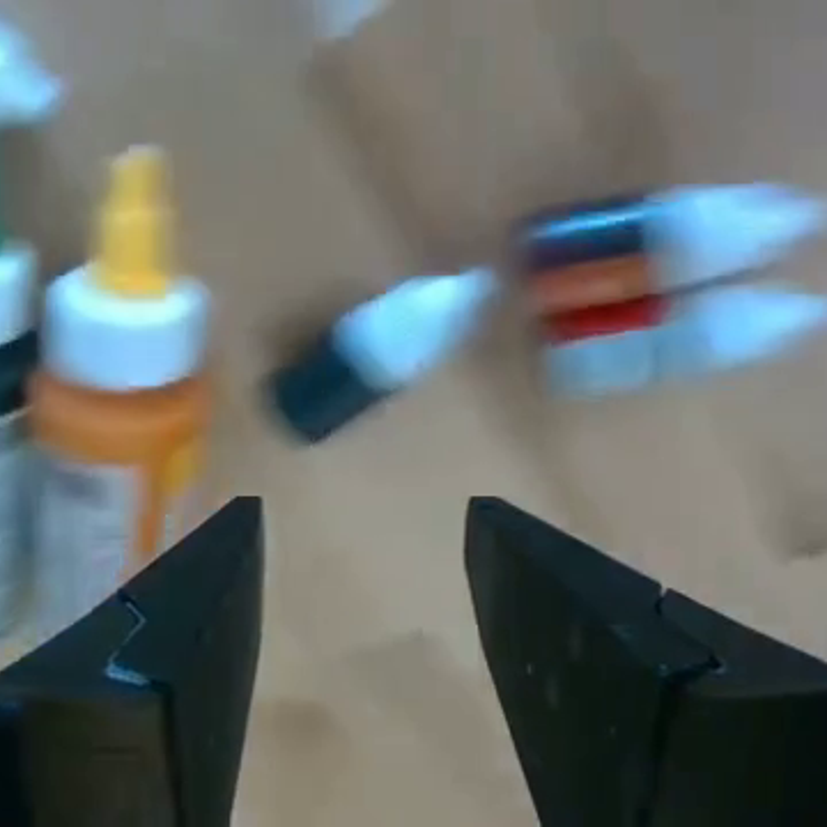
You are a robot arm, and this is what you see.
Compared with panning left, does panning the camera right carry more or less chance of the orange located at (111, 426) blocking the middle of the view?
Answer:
Less.
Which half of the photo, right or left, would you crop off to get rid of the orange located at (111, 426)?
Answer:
Left.
